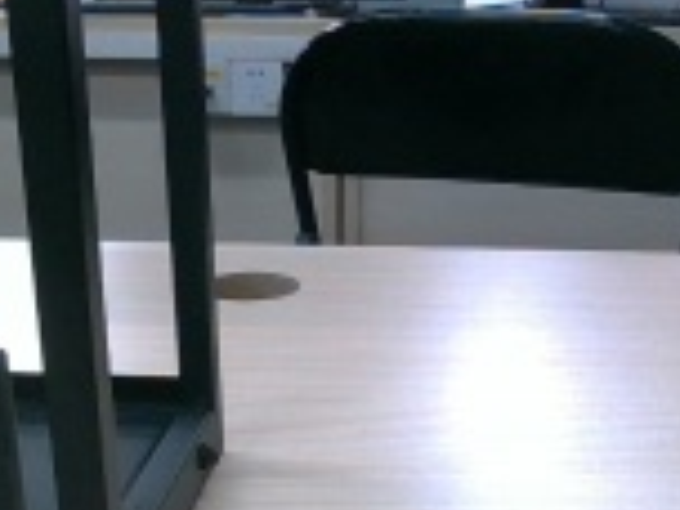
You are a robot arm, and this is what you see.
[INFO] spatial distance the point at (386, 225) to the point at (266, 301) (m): 1.17
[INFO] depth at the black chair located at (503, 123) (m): 0.96
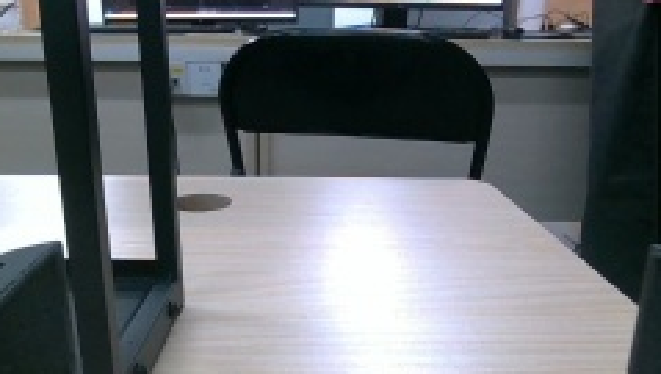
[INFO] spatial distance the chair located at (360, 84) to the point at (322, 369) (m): 0.76
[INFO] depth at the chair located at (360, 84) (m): 0.96
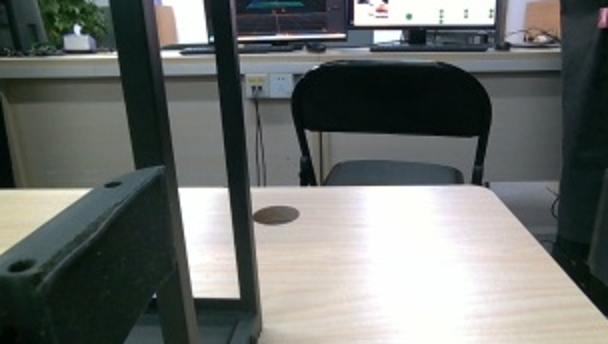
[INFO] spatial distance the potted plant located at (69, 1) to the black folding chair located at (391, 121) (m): 3.69
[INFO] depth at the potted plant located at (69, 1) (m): 3.69
